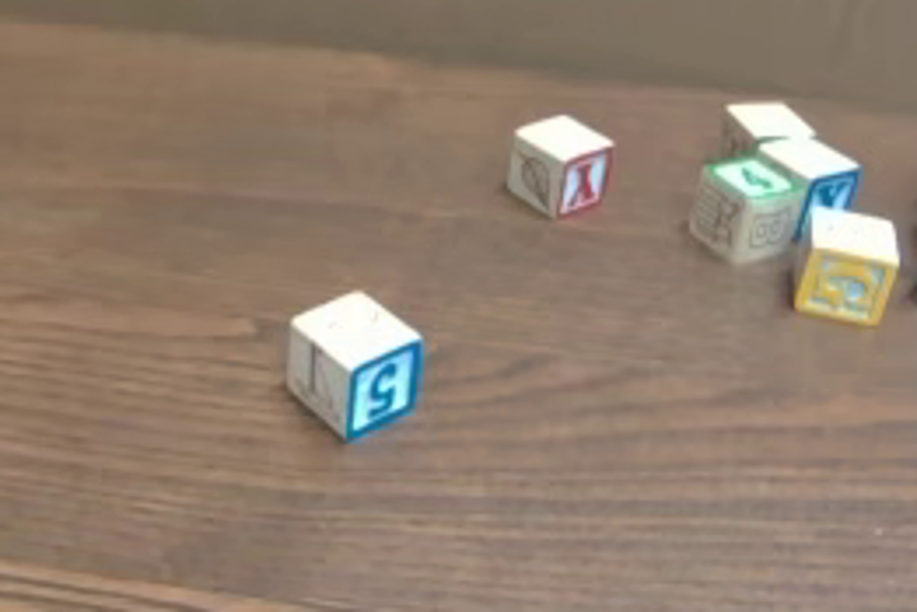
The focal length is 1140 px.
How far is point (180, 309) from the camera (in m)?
0.413
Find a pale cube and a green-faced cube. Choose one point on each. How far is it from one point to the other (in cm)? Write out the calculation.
Pale cube: pixel (561, 155), depth ≈ 46.6 cm
Green-faced cube: pixel (750, 194), depth ≈ 44.3 cm
Gap in the image plane ≈ 7.1 cm
Depth gap = 46.6 - 44.3 = 2.3 cm
Distance = sqrt(gap in the image plane^2 + depth gap^2) = sqrt(7.1^2 + 2.3^2) = 7.5 cm
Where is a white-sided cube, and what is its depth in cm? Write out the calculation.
Position in the image: (351, 347)
Edge pixels: (304, 311), (405, 412)
Size in pixels = sqrt((405 - 304)^2 + (412 - 311)^2) = 143 px
Actual size ≈ 4.5 cm
Distance = focal length * actual size / size in pixels = 1140 * 4.5 / 143 = 35.9 cm
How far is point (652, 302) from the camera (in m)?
0.429
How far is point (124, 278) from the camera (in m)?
0.427
